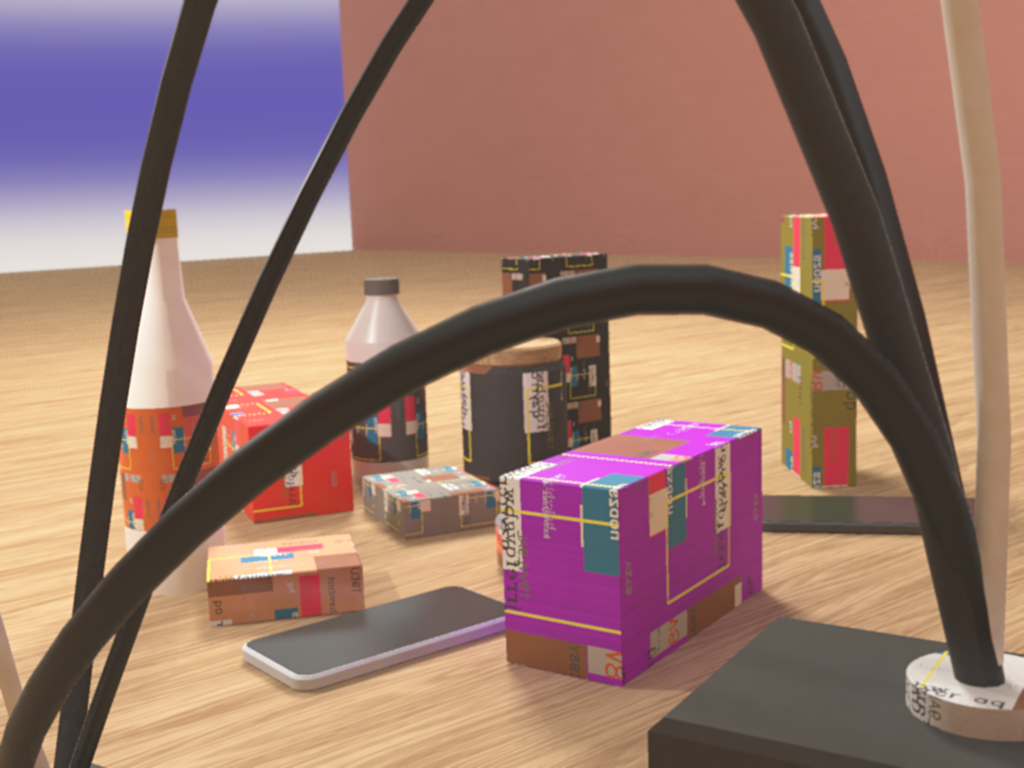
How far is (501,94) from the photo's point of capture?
16.503ft

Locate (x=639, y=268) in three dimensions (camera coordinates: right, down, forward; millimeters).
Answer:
(18, -16, 171)

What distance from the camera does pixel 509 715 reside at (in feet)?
1.83

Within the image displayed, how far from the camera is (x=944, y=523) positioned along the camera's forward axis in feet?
0.62

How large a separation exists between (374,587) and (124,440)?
17.4 cm

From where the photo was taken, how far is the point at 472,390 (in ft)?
3.25

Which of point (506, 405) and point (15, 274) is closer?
point (506, 405)

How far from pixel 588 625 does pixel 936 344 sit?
52.15 inches

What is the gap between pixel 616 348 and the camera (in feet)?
6.08

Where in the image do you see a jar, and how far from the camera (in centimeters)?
(514, 409), 97.9 centimeters

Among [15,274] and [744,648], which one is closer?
[744,648]

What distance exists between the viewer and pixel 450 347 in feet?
0.55

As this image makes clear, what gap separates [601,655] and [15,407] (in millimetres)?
1118

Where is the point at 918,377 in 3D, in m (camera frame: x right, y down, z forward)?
(0.061, -0.001, 0.186)

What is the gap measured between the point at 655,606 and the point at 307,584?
20.6 centimetres

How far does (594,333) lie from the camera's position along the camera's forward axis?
1.10 m

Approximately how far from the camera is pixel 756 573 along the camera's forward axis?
2.327 feet

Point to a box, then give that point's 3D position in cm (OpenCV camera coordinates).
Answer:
(284, 580), at (-12.8, 11.0, 69.3)
